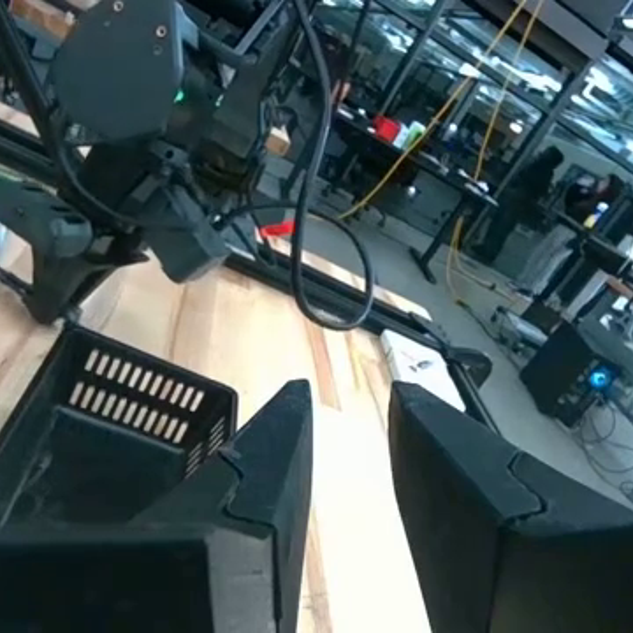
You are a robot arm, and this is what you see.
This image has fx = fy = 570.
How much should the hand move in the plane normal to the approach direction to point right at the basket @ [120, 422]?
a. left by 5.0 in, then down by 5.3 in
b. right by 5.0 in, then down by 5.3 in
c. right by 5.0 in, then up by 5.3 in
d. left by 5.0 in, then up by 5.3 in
a
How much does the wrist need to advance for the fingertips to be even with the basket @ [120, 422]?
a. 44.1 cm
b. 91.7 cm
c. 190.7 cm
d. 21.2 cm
d
